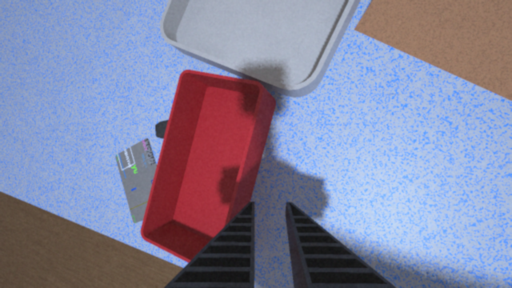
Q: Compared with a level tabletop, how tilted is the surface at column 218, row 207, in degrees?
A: 0
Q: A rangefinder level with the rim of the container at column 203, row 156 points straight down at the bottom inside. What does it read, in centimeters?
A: 4
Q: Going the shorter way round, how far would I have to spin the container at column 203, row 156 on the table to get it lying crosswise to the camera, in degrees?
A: 74
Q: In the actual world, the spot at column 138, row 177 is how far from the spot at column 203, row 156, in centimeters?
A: 9
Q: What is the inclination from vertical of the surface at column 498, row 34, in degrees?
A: 81
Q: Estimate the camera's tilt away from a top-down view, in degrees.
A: 19
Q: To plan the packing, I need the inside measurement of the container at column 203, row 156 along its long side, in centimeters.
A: 15
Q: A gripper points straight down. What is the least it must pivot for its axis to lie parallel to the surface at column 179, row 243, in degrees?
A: 0
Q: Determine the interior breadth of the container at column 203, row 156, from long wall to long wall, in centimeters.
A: 7
